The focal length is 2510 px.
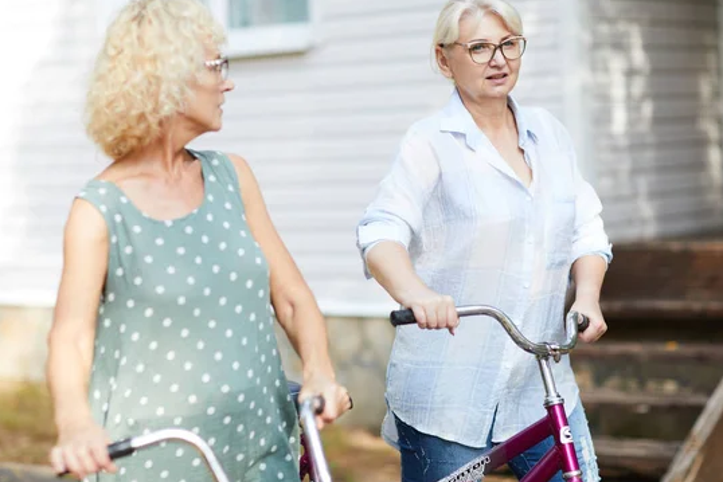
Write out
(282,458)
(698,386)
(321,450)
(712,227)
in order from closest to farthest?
(321,450) → (282,458) → (698,386) → (712,227)

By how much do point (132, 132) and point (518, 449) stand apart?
1638mm

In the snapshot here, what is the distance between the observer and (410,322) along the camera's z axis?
5.82 m

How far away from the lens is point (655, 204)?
1461 centimetres

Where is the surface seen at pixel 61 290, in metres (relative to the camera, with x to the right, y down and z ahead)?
(-0.63, 0.11, 5.32)

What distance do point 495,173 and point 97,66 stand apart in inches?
56.0

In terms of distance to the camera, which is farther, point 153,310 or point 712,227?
point 712,227

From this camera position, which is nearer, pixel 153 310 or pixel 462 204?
pixel 153 310

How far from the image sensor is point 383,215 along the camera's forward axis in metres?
6.53

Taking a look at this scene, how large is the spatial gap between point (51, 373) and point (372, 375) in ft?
32.7

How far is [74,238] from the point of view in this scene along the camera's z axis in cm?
534

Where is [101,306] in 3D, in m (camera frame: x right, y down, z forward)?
(-0.57, 0.14, 5.50)

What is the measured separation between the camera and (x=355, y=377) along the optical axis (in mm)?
15334

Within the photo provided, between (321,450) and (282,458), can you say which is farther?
(282,458)

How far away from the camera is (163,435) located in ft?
15.4

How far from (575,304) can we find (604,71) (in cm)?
721

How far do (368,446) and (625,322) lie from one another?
198 cm

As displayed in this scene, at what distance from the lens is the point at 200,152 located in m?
5.95

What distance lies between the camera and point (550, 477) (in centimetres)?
653

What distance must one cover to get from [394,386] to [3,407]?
1037 cm

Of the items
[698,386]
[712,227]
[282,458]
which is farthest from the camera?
[712,227]

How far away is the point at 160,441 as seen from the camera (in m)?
4.69

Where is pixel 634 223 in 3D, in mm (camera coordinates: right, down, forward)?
(1558, -99, 14315)
